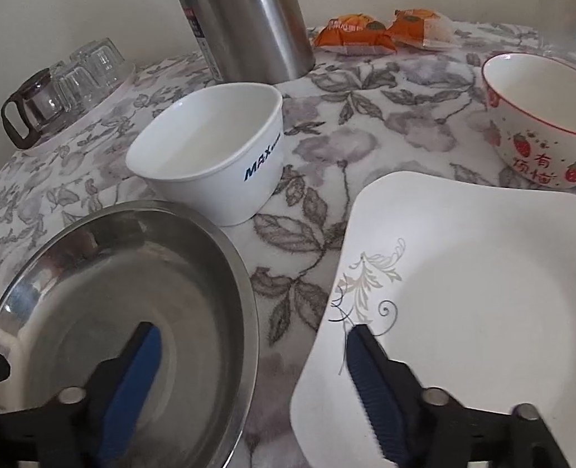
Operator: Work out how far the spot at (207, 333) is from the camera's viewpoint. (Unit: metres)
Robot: 0.191m
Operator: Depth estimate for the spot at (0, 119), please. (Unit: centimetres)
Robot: 74.6cm
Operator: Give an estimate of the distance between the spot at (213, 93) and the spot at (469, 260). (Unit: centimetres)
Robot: 22.5cm
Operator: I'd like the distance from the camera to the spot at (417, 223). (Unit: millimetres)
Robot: 187mm
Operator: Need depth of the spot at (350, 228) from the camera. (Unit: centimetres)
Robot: 18.1cm
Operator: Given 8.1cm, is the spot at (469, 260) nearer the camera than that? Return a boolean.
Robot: false
